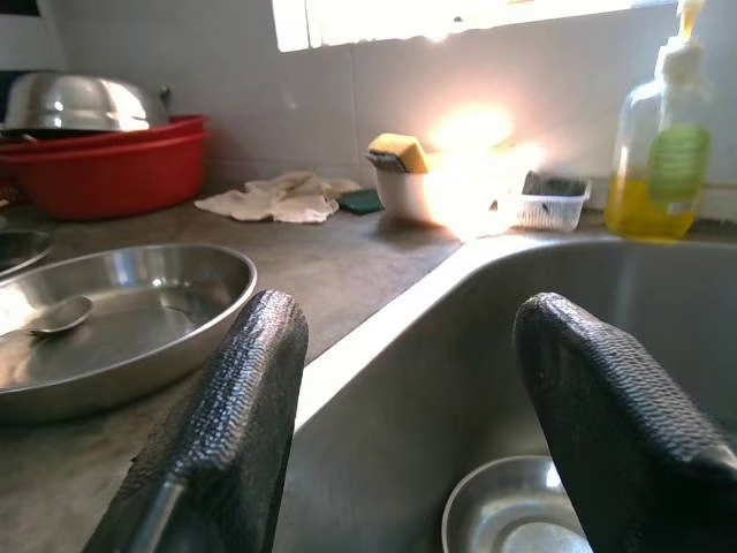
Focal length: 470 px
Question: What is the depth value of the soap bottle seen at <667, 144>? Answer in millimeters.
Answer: 371

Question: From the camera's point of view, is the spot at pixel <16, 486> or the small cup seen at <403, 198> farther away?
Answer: small cup seen at <403, 198>

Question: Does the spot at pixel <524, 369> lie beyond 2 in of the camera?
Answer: yep

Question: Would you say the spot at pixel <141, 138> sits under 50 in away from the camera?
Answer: yep

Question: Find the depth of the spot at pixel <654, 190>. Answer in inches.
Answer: 15.2

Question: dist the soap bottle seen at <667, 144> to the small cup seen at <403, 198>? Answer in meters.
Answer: 0.229

